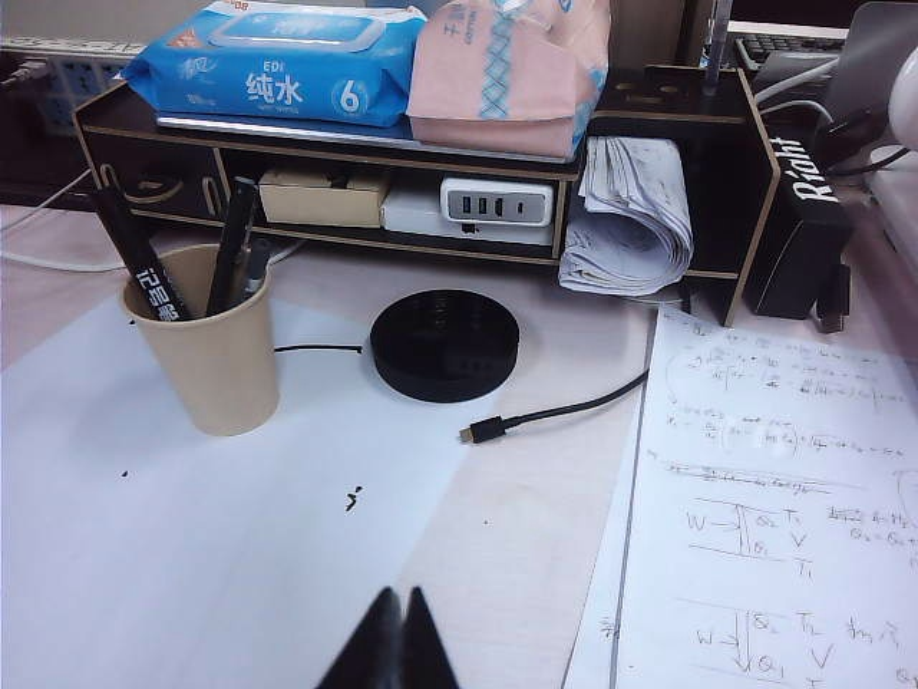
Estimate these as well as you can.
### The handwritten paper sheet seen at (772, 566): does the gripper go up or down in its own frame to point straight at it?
down

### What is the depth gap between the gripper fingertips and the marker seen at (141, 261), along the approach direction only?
~24.9 centimeters

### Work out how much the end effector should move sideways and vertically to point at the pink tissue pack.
2.7 centimeters to the right, 1.0 centimeters up

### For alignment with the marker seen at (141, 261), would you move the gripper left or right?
left

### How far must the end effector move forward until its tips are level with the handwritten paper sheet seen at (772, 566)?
~15.9 centimeters

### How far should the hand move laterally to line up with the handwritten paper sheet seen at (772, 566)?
15.6 centimeters to the right

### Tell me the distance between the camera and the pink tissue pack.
~40.0 centimeters

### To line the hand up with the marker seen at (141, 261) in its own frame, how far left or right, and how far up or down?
16.7 centimeters to the left, 6.2 centimeters down

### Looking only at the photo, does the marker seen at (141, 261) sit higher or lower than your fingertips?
higher

